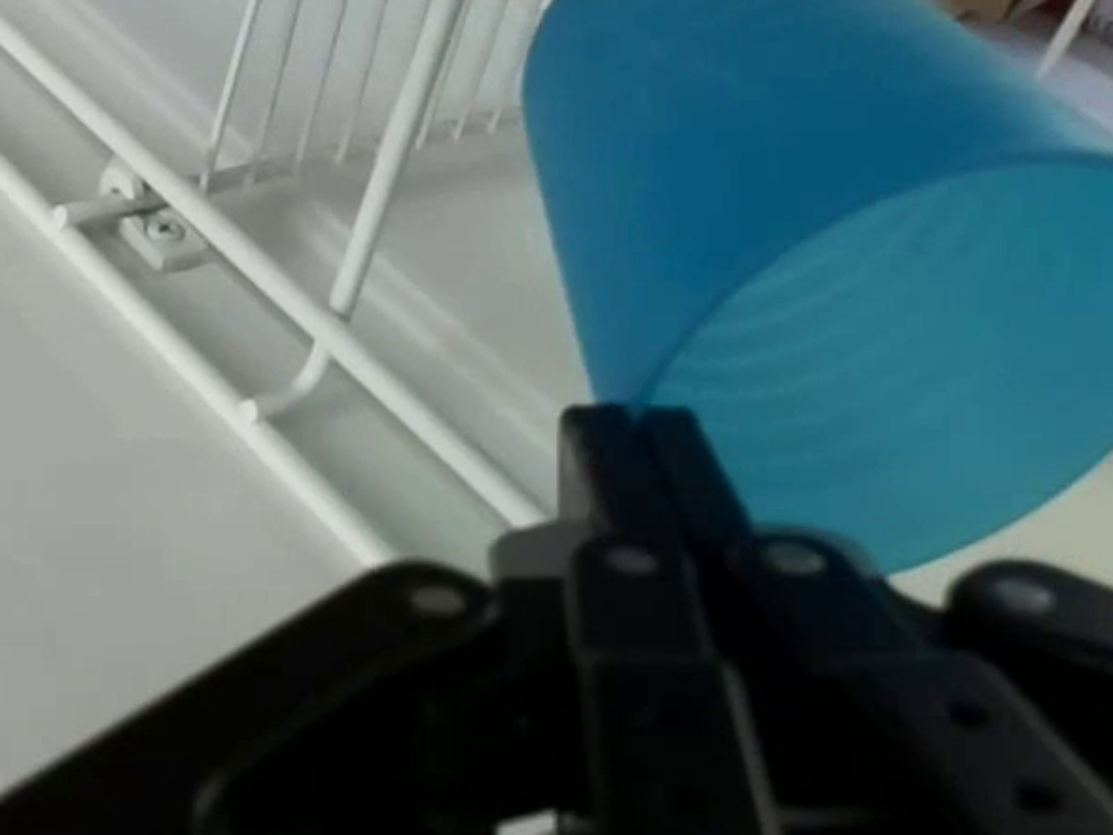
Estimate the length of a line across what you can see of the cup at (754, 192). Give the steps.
Physical span ~ 9.6 cm
Opposite edges: (537, 29), (1105, 455)
Span in the image = sqrt((1105 - 537)**2 + (455 - 29)**2) = 710 px
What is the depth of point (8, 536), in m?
0.22
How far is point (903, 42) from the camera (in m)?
0.16
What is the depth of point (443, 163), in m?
0.36
